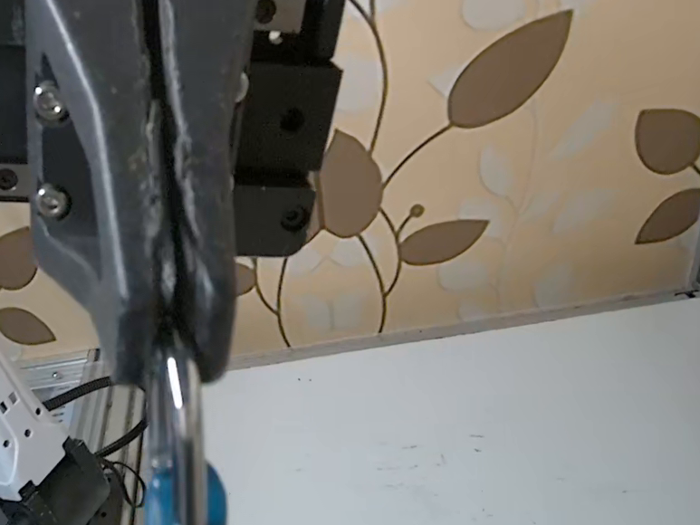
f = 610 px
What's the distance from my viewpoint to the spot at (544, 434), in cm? Roughly 70.1 centimeters.
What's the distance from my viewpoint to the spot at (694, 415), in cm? Roughly 72.1 centimeters.
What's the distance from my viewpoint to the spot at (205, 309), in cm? Roughly 8.0 centimeters.
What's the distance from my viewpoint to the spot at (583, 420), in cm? Roughly 71.6 centimeters.
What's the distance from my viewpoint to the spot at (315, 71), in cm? Roughly 16.2 centimeters.
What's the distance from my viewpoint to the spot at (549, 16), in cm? Roughly 72.1 centimeters.
